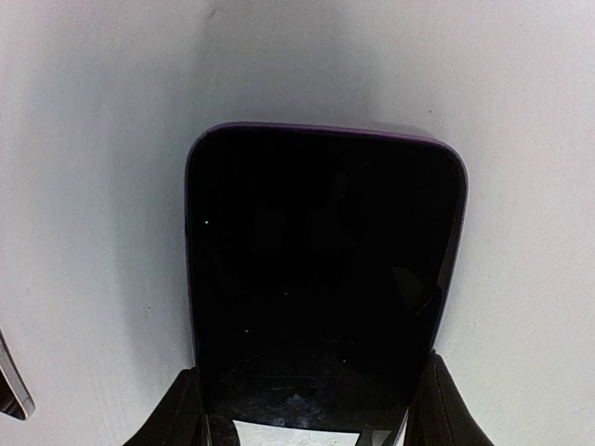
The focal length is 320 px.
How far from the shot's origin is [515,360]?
3.76 inches

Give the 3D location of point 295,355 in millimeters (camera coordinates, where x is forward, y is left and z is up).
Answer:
(84, -1, -37)

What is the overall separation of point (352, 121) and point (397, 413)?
0.090 meters

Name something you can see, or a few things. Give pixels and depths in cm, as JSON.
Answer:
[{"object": "phone", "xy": [324, 268], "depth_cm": 8.0}]

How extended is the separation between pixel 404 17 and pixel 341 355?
0.097 m

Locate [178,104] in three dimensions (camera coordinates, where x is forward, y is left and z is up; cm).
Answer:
(7.9, 3.0, 3.2)

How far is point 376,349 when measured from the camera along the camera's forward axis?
3.29 inches

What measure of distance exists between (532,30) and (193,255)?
0.420 feet

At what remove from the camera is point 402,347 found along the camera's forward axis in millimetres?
83

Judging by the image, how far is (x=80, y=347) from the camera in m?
0.097

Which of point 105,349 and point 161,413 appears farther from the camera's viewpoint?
point 105,349

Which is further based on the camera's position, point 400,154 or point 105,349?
point 105,349

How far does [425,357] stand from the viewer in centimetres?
8.4

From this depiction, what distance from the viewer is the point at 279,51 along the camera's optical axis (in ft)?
0.250

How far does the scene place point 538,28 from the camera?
0.070m

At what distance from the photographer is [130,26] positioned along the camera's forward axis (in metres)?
0.074

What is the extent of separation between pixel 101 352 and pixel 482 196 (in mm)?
138
